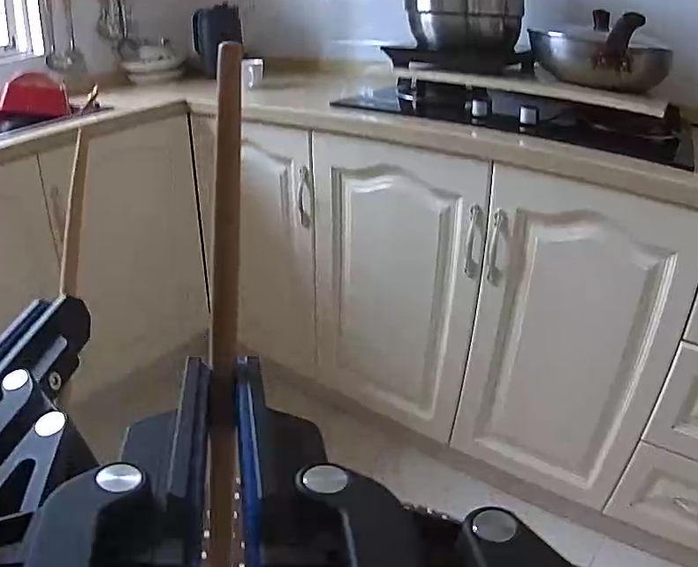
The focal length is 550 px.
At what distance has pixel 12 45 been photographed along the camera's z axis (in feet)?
4.656

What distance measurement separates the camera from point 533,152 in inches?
34.22

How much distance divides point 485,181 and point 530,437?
0.549 meters

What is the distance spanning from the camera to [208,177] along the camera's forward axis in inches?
54.46

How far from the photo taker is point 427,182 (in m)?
1.017

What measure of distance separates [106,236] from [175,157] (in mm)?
278

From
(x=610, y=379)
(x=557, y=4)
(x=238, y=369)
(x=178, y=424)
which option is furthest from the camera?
(x=557, y=4)

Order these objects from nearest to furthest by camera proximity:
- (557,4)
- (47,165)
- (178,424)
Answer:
(178,424) → (47,165) → (557,4)

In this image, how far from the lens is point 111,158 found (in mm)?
1180

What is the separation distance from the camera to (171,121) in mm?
1295

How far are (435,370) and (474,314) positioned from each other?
18.5 centimetres

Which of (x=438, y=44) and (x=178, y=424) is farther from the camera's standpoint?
(x=438, y=44)

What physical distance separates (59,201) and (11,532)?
1206 millimetres

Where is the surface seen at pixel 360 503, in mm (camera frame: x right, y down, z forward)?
(3, 33, 78)

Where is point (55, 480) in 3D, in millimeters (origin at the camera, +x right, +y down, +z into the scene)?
(-57, 42, 94)

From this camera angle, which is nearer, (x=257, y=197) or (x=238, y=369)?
(x=238, y=369)

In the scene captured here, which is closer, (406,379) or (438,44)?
(438,44)

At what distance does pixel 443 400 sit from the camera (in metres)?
1.214

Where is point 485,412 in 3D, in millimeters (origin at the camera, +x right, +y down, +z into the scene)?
(307, 282, 1152)

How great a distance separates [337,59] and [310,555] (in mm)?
1787

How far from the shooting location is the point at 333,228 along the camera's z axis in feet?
3.970

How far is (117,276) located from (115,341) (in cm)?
18.7

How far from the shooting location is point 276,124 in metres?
1.184
